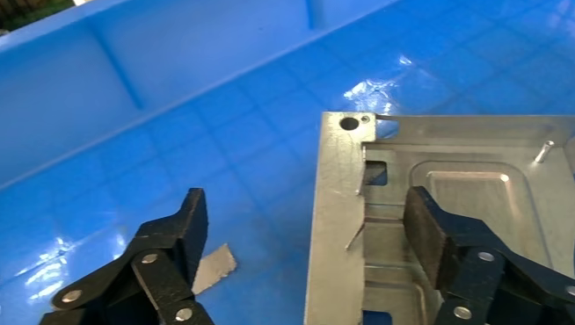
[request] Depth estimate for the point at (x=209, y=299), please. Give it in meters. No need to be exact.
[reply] That's 0.24 meters.
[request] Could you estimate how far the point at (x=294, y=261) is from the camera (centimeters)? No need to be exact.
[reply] Maybe 25 centimeters.
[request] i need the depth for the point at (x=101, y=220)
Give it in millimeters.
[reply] The depth is 290 millimeters.
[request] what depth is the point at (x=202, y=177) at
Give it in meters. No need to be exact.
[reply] Close to 0.30 meters.
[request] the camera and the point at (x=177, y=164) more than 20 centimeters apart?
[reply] yes
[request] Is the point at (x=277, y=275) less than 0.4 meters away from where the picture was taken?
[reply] yes
